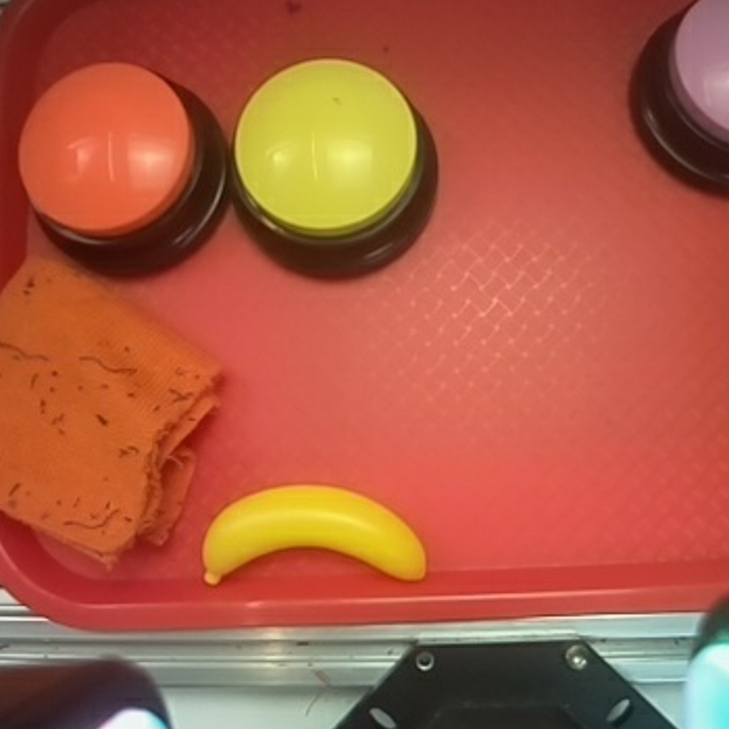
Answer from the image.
(1) Judging by the image, how wide do you think the orange button near [107, 151] is?
Options: 67 millimetres | 11 millimetres | 37 millimetres | 20 millimetres
Solution: 67 millimetres
(2) the depth at the toy banana near [313, 534]?
Options: 256 millimetres | 118 millimetres
Solution: 256 millimetres
(3) Determine the distance from the red tray near [642, 471] to the orange button near [107, 151].
Options: 238 millimetres | 364 millimetres
Solution: 238 millimetres
